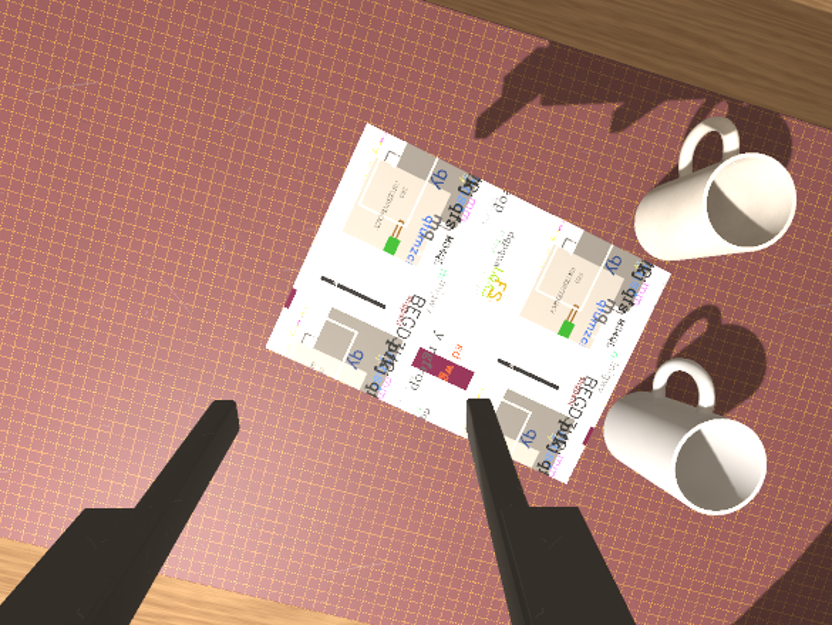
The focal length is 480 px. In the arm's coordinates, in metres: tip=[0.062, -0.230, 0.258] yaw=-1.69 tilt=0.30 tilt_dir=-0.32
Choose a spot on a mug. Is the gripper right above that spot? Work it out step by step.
Mug: at (704, 459)
Going straight down, the gripper lands at: (364, 345)
Gap right in the image: about 0.278 m
Gap up in the image: about -0.094 m
Image right, in the arm's axes = (cos(yaw), sin(yaw)) = (cos(-1.69), sin(-1.69)) = (-0.119, -0.993)
Image up, in the arm's axes = (-sin(yaw), cos(yaw)) = (0.993, -0.119)
Move = gap right * image right + gap up * image up = 0.278 * (-0.119, -0.993) + (-0.094) * (0.993, -0.119) = (-0.126, -0.265) m
Goal = tip + move = (0.062, -0.230) + (-0.126, -0.265) = (-0.064, -0.495) m
Distance to move = sqrt((-0.126)^2 + (-0.265)^2) = 0.293 m
Lined up (within 0.02 m)? 0.293 >= 0.02, so no
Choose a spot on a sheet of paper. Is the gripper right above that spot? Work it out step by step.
Sheet of paper: at (465, 303)
Going straight down, the gripper lands at: (364, 345)
Gap right in the image: about 0.089 m
Gap up in the image: about 0.035 m
Image right, in the arm's axes = (cos(yaw), sin(yaw)) = (cos(-1.69), sin(-1.69)) = (-0.119, -0.993)
Image up, in the arm's axes = (-sin(yaw), cos(yaw)) = (0.993, -0.119)
Move = gap right * image right + gap up * image up = 0.089 * (-0.119, -0.993) + 0.035 * (0.993, -0.119) = (0.024, -0.093) m
Goal = tip + move = (0.062, -0.230) + (0.024, -0.093) = (0.086, -0.323) m
Distance to move = sqrt(0.024^2 + (-0.093)^2) = 0.096 m
Lined up (within 0.02 m)? 0.096 >= 0.02, so no
